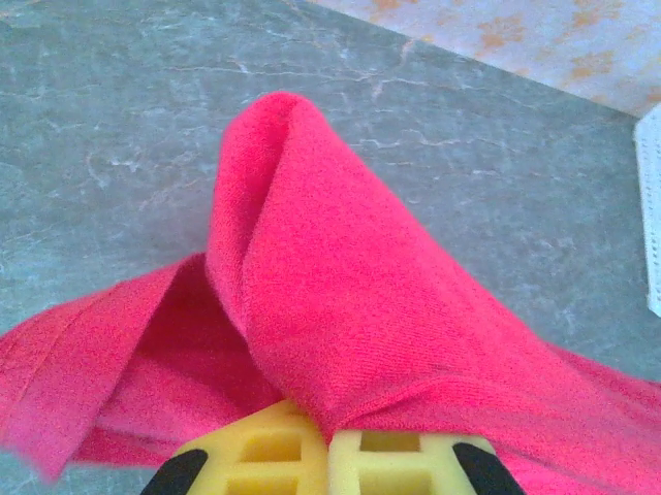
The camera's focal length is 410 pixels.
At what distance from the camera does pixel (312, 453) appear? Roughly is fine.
about 6 cm
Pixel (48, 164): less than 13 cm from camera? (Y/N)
N
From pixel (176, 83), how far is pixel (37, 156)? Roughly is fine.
about 12 cm
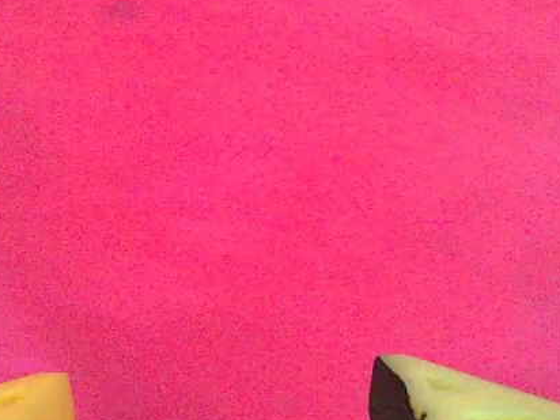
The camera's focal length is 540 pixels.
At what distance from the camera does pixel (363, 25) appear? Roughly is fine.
about 27 cm
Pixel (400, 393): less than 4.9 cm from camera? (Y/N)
N
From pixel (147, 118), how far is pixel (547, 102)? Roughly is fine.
about 22 cm
